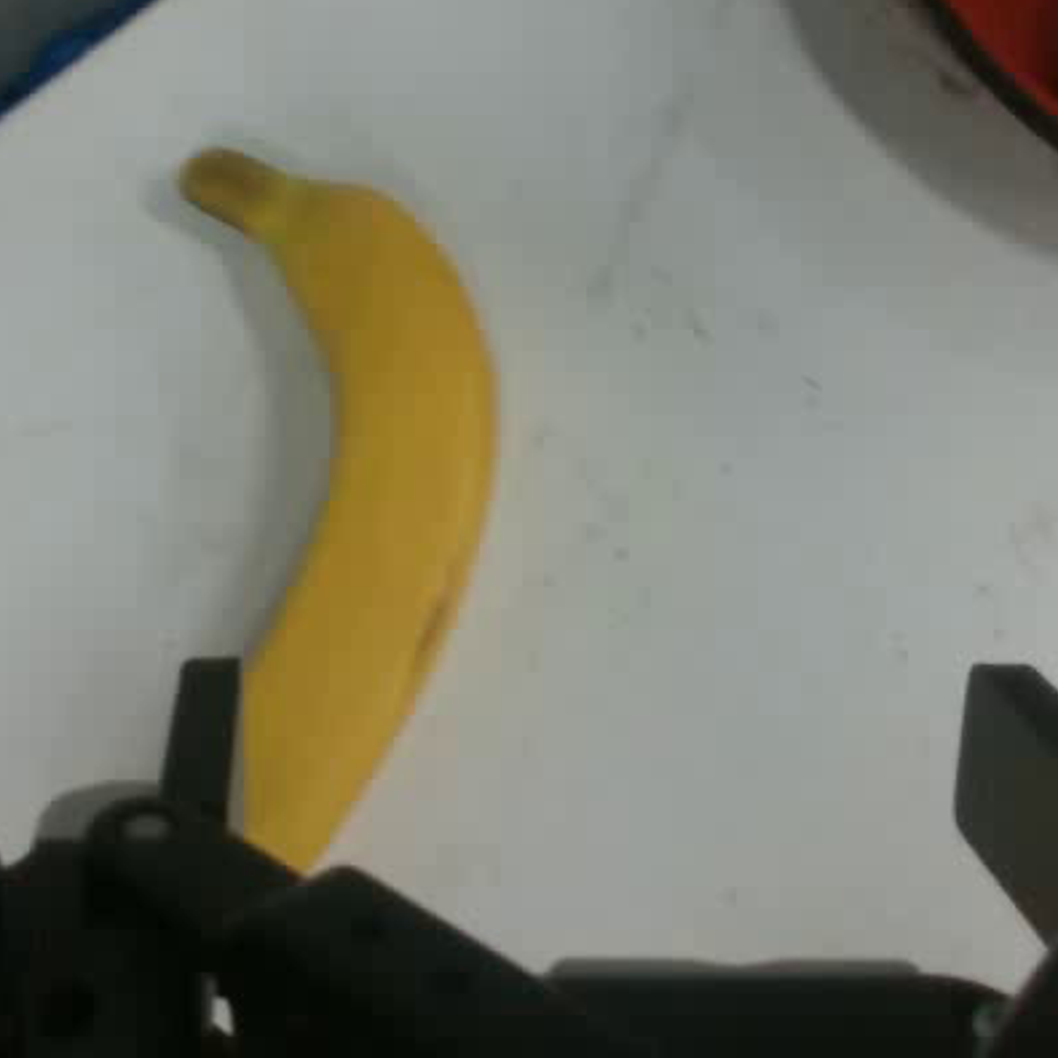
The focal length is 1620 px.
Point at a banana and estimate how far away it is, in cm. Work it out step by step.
Position in the image: (373, 499)
Opposite edges: (329, 180), (376, 770)
Span in pixels = √((376 − 329)² + (770 − 180)²) = 592 px
Physical span ≈ 14.4 cm
Depth = focal length × physical span / span in pixels = 1620 × 14.4 / 592 = 39.4 cm
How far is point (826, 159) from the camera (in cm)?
41.2
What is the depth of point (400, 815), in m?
0.389
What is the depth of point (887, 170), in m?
0.410
